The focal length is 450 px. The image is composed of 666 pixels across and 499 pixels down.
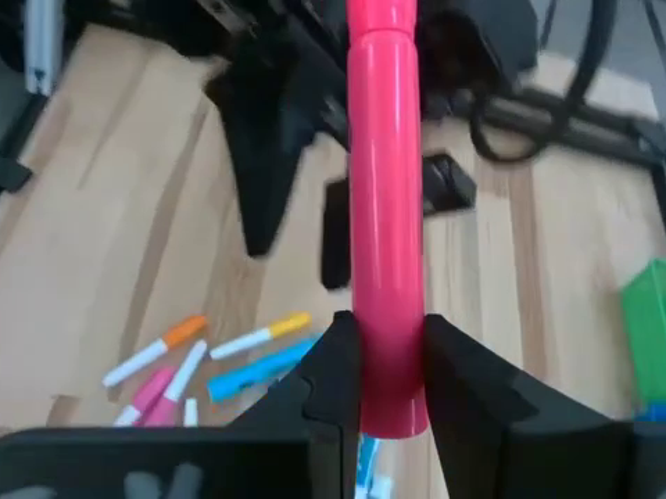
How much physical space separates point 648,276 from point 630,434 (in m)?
0.526

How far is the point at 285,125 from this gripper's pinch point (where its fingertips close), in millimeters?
93

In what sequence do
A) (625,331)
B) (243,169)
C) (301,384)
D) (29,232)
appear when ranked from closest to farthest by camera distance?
(301,384)
(243,169)
(29,232)
(625,331)

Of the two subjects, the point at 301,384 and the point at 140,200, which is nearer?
the point at 301,384

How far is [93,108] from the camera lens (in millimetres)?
445

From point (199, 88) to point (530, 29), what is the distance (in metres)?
0.386

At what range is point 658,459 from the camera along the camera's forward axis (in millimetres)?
35

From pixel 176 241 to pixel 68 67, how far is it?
0.223 m

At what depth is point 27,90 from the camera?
1.428ft

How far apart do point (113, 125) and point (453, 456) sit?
0.460 metres

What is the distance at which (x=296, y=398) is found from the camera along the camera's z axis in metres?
0.065

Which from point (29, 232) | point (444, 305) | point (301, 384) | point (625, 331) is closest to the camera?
point (301, 384)

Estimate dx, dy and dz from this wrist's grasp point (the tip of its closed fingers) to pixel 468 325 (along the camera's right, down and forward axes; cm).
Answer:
(11.9, 5.5, 33.0)

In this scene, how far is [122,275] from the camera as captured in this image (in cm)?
38.4

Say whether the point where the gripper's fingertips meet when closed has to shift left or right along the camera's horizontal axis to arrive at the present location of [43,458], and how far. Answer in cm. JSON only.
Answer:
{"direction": "left", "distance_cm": 3.7}

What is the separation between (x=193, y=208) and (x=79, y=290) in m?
0.118

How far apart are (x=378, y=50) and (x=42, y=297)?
0.364 meters

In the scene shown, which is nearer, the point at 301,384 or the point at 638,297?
the point at 301,384

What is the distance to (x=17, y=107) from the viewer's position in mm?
425

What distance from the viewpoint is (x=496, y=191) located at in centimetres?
52.1

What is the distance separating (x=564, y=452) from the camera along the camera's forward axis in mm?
45

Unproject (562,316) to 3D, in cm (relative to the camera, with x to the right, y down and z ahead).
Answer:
(24.4, 7.2, 46.9)

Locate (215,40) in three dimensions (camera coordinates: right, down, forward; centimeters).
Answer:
(-5.0, -8.9, 19.4)

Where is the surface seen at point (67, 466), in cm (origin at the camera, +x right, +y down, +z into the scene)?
(-2.1, 1.8, 3.7)

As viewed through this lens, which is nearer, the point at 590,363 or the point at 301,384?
the point at 301,384

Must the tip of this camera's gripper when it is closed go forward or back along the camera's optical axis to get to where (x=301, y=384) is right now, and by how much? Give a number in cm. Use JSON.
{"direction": "back", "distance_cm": 3.9}

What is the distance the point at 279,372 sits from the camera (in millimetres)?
370
